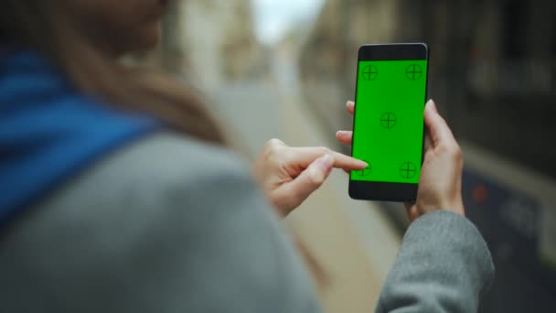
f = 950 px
Input: How wide do my fingers need to spread to hold the smartphone @ (390, 122)?
Output: around 6.4 cm
Input: Please tell me the depth of the smartphone @ (390, 122) as seen from the camera.
Output: around 90.6 cm
Input: What's the real length of the smartphone @ (390, 122), longest dimension?
Output: around 14.8 cm
